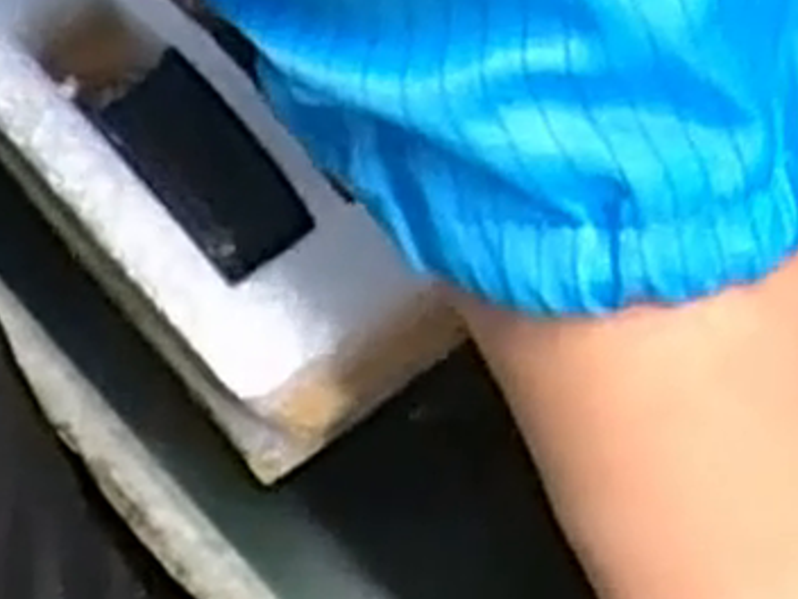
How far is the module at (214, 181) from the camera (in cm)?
30.3
